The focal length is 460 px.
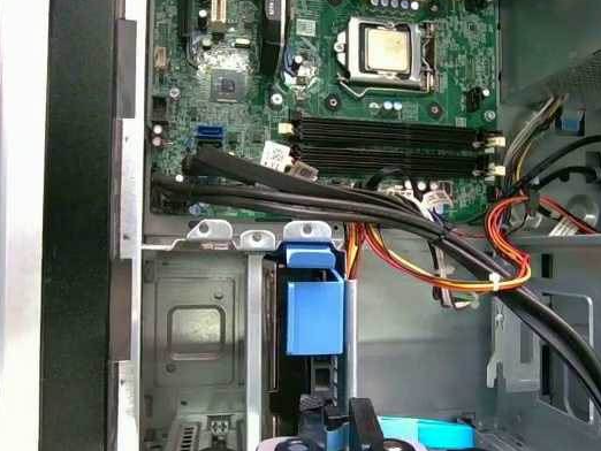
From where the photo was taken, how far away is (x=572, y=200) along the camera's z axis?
35.5 centimetres

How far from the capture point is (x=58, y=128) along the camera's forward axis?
136mm

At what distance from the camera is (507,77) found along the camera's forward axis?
340mm

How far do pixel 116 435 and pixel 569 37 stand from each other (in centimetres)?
32.0

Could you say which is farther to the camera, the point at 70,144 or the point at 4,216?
the point at 4,216

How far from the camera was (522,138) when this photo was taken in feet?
1.077

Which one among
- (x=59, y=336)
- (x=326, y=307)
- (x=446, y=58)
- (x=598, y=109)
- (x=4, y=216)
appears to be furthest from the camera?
(x=598, y=109)

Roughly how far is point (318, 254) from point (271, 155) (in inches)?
3.69

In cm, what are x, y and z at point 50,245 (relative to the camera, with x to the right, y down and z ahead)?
(-7.3, 0.6, 13.4)

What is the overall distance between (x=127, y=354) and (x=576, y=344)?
20.9cm

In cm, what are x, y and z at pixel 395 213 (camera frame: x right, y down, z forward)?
(5.3, -0.7, 25.2)

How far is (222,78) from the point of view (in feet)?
0.996

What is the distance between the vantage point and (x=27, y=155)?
0.298 metres

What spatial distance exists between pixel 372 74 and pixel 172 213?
0.166 metres

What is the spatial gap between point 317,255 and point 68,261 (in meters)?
0.078

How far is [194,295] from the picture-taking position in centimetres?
30.7

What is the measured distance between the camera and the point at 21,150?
0.975 feet

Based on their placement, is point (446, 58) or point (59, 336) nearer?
point (59, 336)

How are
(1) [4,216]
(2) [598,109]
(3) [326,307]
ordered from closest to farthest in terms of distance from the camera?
(3) [326,307], (1) [4,216], (2) [598,109]

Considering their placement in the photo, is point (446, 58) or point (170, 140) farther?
point (446, 58)

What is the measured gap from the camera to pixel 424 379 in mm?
334

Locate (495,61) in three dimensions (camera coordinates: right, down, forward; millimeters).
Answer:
(147, -123, 340)

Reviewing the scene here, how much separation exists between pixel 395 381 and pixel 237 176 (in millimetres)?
196
